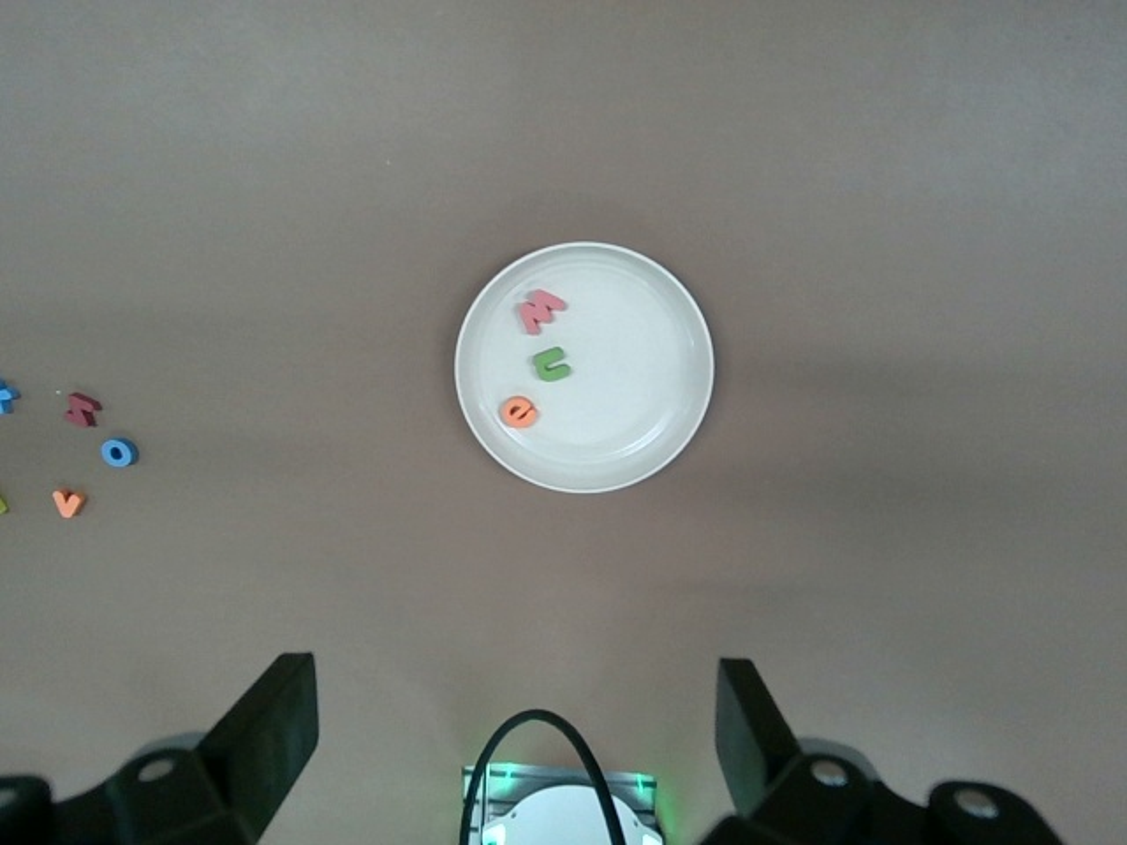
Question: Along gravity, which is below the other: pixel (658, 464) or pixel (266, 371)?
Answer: It's pixel (266, 371).

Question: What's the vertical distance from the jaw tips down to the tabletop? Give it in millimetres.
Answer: The tips are 397 millimeters up.

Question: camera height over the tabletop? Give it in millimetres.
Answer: The camera is at 532 millimeters.

